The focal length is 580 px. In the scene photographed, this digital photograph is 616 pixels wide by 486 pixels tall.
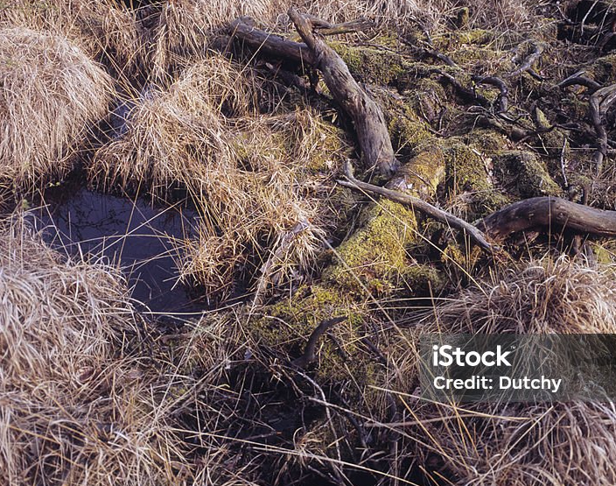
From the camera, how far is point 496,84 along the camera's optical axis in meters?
4.32

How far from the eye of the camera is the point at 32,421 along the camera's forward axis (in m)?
2.33

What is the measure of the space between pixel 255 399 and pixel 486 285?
1243 millimetres

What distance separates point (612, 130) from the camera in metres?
3.99

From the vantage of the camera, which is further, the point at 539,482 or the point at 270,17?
the point at 270,17

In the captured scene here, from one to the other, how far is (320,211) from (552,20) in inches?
122

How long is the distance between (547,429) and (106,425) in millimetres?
1730

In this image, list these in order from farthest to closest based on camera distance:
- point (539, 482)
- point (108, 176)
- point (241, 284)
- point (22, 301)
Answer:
point (108, 176)
point (241, 284)
point (22, 301)
point (539, 482)

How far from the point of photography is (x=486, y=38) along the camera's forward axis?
4.98 metres

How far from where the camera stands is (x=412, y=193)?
3462mm

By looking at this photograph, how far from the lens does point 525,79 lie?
443 cm

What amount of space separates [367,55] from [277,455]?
3.30 meters

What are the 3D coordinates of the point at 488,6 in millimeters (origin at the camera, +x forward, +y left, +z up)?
(5272, -1646, 2148)

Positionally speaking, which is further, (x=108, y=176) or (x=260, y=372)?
(x=108, y=176)

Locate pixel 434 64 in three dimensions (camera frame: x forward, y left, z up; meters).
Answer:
(4.70, -1.02, 1.44)

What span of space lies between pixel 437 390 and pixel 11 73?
12.0ft

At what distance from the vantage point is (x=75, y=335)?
2.70 meters

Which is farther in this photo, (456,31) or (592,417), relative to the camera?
(456,31)

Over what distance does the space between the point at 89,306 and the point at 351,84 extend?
2.32 metres

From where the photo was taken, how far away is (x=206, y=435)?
2.60 m

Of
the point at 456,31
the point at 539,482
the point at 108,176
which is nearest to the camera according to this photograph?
the point at 539,482

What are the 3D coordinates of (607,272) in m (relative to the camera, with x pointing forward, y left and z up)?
(2.62, -1.37, -0.14)

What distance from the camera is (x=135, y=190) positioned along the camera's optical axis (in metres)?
4.13
